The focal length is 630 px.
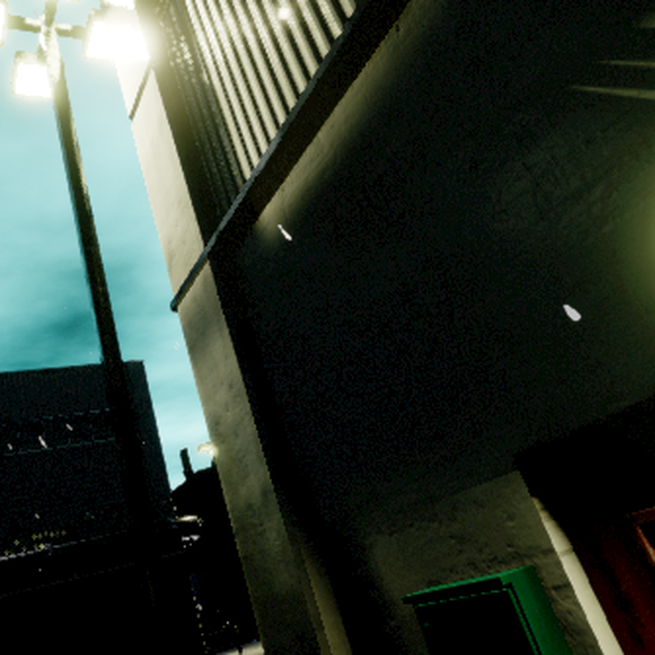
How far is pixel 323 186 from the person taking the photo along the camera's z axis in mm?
4425

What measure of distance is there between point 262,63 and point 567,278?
125 inches

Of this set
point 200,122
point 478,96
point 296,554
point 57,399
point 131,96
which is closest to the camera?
point 478,96

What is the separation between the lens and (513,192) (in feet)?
10.5

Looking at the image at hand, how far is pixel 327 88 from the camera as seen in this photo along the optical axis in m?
4.05

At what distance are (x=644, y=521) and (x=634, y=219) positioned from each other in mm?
1277

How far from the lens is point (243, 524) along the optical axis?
529cm

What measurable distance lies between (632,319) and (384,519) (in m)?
2.06

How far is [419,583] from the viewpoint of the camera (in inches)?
155

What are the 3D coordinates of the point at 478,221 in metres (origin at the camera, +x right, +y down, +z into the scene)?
(0.76, -0.56, 3.38)

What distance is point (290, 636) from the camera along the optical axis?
4.79m

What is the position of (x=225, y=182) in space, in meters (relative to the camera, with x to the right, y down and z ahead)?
(-0.95, -1.34, 5.62)

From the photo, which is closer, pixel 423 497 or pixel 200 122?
pixel 423 497

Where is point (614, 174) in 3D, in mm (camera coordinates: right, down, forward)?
(1178, -647, 2798)

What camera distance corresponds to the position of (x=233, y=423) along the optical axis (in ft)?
17.5

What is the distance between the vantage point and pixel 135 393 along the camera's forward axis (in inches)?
1260

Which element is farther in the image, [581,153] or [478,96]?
[478,96]

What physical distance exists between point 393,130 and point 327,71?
1.92 ft

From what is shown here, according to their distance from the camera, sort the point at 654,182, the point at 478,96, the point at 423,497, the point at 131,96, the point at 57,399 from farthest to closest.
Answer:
the point at 57,399
the point at 131,96
the point at 423,497
the point at 478,96
the point at 654,182

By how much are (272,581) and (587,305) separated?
328cm

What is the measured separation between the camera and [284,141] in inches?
173

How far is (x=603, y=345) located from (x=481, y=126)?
1.24 m

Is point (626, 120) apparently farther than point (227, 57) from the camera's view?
No
